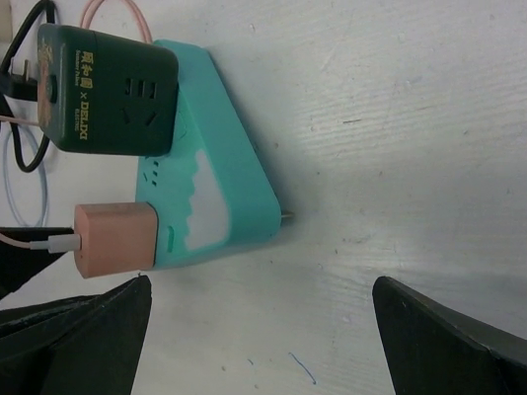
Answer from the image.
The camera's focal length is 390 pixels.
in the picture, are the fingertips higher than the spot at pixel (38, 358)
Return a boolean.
True
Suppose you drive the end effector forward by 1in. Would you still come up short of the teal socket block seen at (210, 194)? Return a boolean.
True
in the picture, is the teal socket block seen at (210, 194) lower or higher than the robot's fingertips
Higher
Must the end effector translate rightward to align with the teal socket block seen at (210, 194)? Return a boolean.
False
